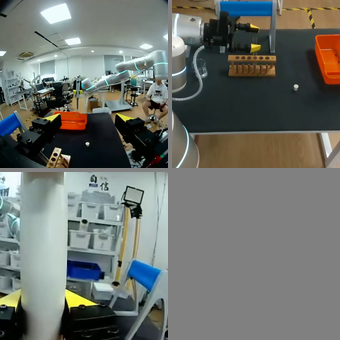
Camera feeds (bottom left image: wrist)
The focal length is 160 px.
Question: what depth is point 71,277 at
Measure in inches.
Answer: Approximately 86.9 inches.

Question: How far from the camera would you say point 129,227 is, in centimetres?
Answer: It's roughly 272.9 centimetres from the lens.

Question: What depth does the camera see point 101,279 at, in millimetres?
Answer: I'd estimate 2319 millimetres.

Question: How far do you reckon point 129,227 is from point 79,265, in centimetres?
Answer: ~110.0 centimetres

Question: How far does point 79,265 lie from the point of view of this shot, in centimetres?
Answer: Maybe 261.4 centimetres.

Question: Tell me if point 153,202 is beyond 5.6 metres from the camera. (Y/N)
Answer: N

